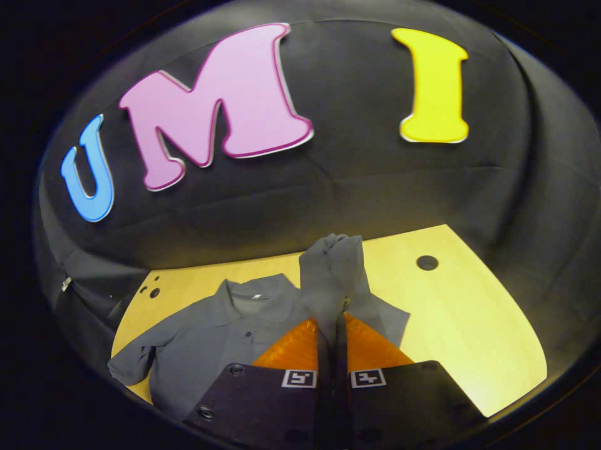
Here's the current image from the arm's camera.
Which has the lower depth value, pixel (263, 262) or pixel (330, 352)?

pixel (330, 352)

checking depth order, pixel (202, 288) or pixel (411, 334) nearer the camera?

pixel (411, 334)

Distance of pixel (214, 322) from the lens?

38.3 centimetres

whether pixel (222, 265) is farther from the viewer than pixel (286, 196)

yep

